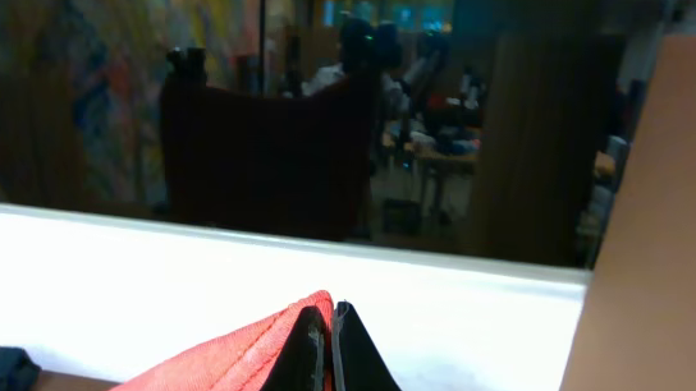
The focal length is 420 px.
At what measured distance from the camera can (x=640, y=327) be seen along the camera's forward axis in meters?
0.559

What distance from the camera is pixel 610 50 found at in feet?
1.972

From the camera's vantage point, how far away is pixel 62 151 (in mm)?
743

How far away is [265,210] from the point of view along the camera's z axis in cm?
74.7

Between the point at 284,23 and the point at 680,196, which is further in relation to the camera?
the point at 284,23

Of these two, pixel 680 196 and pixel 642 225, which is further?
pixel 642 225

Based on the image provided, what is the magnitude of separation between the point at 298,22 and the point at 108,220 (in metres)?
0.519

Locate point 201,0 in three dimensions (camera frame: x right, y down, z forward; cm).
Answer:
(-23.0, -30.6, 62.7)

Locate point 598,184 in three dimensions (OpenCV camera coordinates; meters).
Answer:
(0.393, -0.018, 0.671)

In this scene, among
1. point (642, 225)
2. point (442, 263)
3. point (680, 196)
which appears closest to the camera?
point (680, 196)

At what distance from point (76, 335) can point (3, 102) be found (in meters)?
0.487

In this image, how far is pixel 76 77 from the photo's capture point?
27.11 inches

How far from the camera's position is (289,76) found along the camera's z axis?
2.158 ft

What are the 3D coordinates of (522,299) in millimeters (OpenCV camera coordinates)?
(291, 174, 713)

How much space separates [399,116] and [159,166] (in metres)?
0.438

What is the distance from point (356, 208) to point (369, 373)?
66.7cm

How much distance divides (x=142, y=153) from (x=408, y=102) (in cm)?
47.9

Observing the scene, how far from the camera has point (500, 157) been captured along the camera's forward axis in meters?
0.675

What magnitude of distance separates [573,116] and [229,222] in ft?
1.965

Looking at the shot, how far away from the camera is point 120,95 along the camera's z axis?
2.277 feet

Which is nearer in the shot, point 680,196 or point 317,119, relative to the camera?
point 680,196

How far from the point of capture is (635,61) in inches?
23.68

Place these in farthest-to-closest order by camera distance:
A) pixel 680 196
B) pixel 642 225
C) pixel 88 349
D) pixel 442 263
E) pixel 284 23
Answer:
pixel 88 349 → pixel 442 263 → pixel 284 23 → pixel 642 225 → pixel 680 196
